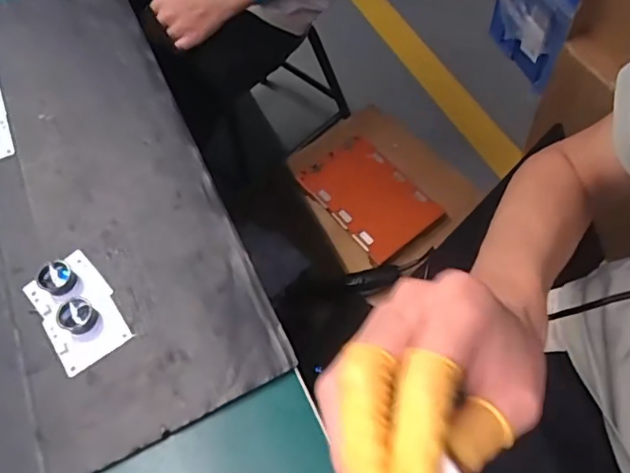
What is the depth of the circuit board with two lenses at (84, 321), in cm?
37.8
